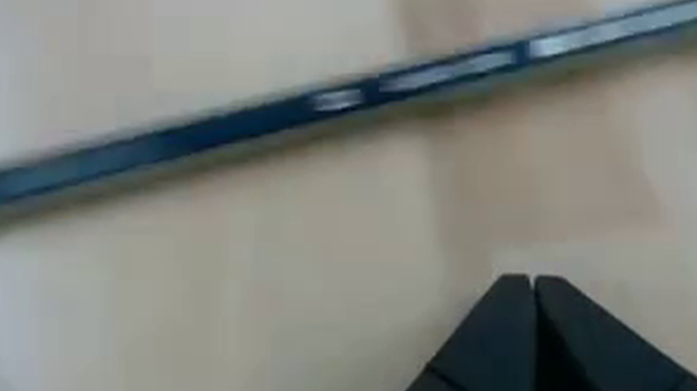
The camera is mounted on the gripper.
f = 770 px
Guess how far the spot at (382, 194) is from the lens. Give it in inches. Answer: 5 inches
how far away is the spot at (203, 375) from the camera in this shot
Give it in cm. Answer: 11 centimeters
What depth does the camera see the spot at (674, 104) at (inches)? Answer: 5 inches
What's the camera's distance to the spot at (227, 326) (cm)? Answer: 11 centimeters
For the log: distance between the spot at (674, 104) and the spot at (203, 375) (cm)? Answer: 8 centimeters
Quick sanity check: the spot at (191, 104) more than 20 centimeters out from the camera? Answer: no
